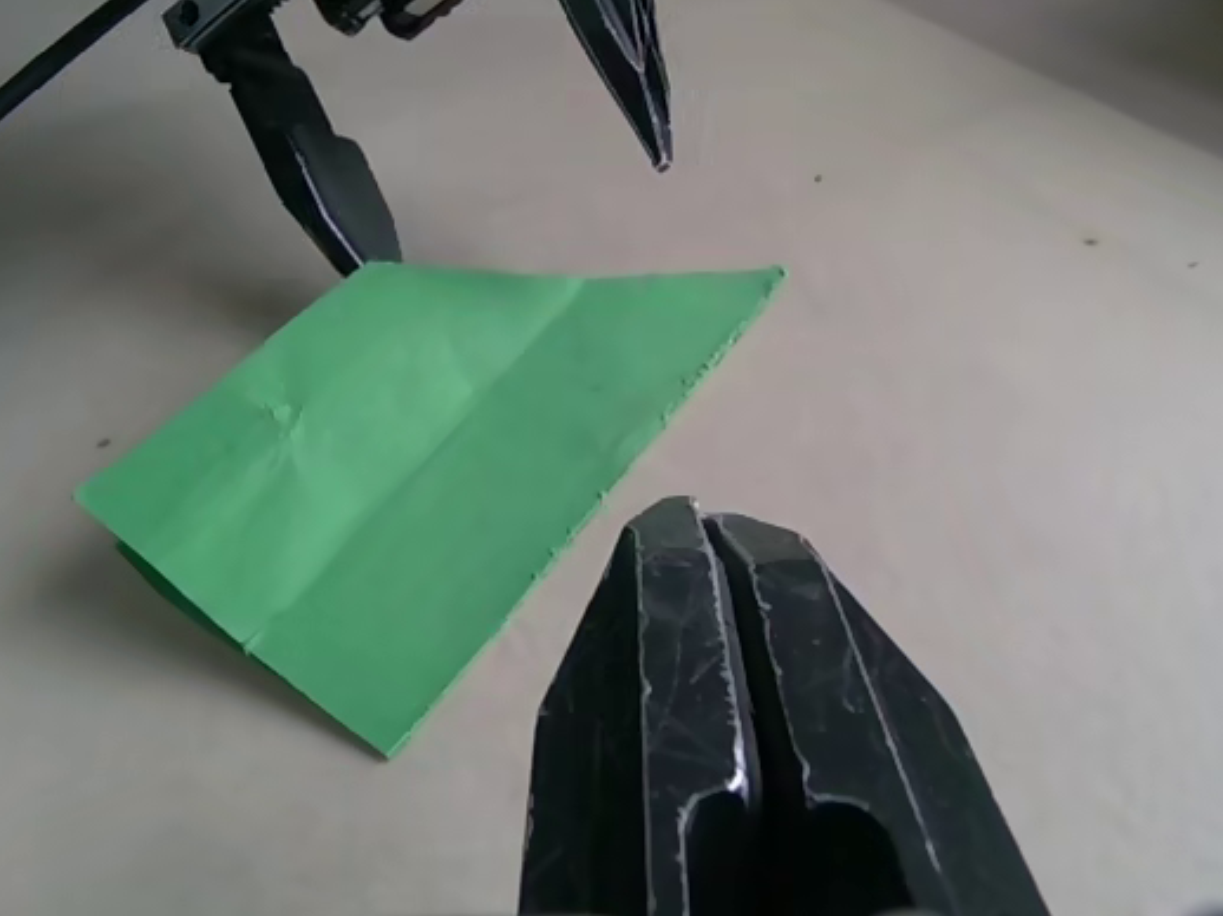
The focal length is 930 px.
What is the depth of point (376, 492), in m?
0.182
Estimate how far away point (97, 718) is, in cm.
15.0
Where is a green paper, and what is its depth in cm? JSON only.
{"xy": [367, 494], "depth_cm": 18.1}
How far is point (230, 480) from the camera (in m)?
0.167
